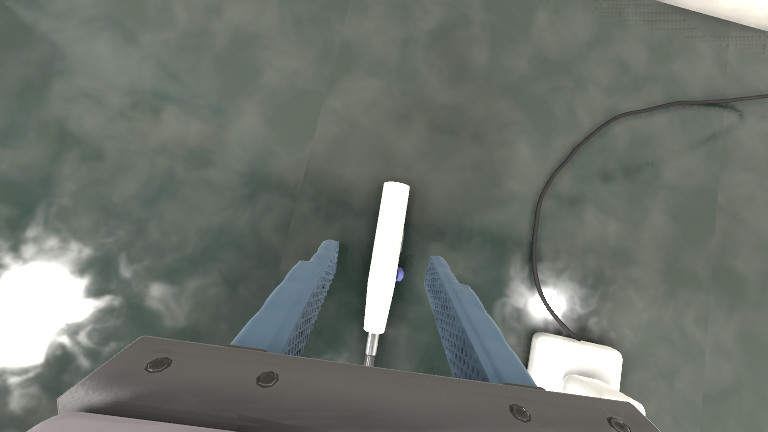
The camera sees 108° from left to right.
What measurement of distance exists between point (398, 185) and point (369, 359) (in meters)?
0.151

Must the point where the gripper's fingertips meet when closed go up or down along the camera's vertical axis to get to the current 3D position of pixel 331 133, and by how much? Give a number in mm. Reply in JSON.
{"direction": "up", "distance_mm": 115}

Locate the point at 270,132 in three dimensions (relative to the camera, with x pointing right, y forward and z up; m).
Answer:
(-0.109, 0.269, 0.080)

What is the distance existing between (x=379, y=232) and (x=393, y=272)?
37 mm

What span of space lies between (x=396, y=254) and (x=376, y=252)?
1.7 centimetres

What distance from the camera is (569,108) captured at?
29.4 centimetres

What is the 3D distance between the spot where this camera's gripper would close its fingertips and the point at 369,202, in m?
0.080

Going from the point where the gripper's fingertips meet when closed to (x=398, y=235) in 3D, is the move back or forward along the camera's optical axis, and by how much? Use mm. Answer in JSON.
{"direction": "forward", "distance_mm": 40}

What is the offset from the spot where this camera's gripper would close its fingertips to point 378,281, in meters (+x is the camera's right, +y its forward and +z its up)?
(-0.003, 0.032, -0.021)

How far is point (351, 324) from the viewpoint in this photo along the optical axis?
255 mm

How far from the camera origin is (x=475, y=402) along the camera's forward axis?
2.60 inches

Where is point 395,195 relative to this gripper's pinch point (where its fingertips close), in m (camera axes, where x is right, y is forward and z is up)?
(0.011, 0.041, 0.053)

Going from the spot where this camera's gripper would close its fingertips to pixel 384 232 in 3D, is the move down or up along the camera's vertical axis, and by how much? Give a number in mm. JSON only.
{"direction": "up", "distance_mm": 20}

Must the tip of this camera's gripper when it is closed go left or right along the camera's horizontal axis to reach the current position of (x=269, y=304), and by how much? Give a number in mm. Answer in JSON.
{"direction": "left", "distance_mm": 44}

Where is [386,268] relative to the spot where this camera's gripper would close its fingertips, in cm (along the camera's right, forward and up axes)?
(0.3, 3.3, -1.0)

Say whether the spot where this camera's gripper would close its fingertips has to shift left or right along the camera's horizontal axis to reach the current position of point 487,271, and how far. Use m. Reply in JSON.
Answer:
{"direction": "right", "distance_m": 0.100}

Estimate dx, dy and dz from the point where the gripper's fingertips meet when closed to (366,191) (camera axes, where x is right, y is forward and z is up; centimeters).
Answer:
(-1.6, 6.4, 5.8)

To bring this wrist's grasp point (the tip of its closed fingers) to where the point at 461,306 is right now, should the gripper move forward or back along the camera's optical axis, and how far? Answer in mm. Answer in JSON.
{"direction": "back", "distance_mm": 71}

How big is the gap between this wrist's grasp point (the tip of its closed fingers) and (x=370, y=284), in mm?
45

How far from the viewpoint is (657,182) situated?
291 millimetres
